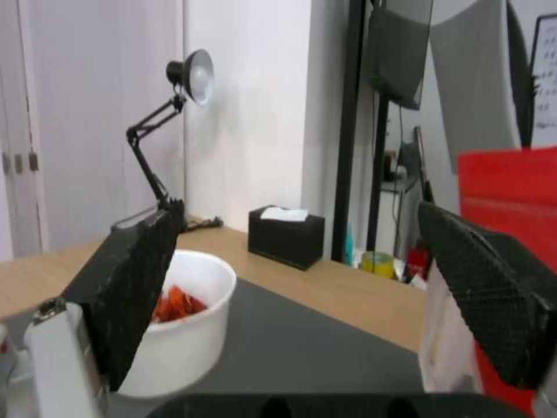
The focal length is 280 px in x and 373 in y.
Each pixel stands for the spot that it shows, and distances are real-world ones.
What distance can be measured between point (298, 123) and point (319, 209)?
28.8 centimetres

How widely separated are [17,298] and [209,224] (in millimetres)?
541

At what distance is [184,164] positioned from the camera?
1.175 metres

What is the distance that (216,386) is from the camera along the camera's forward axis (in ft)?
1.363

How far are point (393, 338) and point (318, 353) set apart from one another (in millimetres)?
159

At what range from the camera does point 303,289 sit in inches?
26.66

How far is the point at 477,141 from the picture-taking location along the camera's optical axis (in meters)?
1.515

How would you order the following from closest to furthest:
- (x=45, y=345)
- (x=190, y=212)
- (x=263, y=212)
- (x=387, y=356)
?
1. (x=45, y=345)
2. (x=387, y=356)
3. (x=263, y=212)
4. (x=190, y=212)

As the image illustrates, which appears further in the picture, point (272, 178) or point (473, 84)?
point (473, 84)

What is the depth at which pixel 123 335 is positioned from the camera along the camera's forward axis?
0.271 ft

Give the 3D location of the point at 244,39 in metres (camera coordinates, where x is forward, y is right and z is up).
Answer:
(0.958, -0.112, 0.428)

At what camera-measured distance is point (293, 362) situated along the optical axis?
469mm

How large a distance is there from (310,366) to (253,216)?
44.0 centimetres

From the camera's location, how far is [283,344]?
0.505 metres

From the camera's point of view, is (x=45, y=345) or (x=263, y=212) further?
(x=263, y=212)

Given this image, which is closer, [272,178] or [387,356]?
[387,356]

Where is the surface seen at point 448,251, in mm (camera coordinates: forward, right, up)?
(105, 64, -12)

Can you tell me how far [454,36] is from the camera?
1.425 m

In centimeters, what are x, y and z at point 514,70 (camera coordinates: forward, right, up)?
(129.9, 110.5, 48.0)

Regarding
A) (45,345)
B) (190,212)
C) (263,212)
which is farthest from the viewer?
(190,212)

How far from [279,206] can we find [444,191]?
2193mm

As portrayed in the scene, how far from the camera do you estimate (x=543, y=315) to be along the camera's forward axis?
68 mm

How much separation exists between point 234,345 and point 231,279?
90mm
